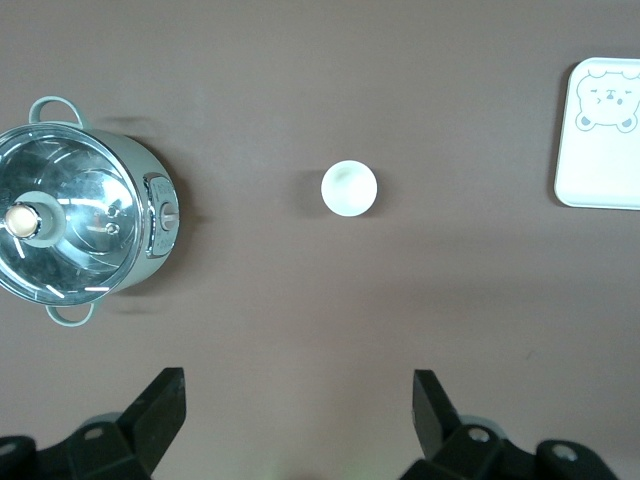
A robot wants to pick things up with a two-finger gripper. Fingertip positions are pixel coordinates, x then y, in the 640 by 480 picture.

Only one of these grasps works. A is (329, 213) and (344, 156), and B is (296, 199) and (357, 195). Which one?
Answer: A

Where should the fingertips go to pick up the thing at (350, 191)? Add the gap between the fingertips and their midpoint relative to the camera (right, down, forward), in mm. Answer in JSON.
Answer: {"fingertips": [[345, 219], [351, 157]], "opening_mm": 90, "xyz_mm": [37, -82, 567]}

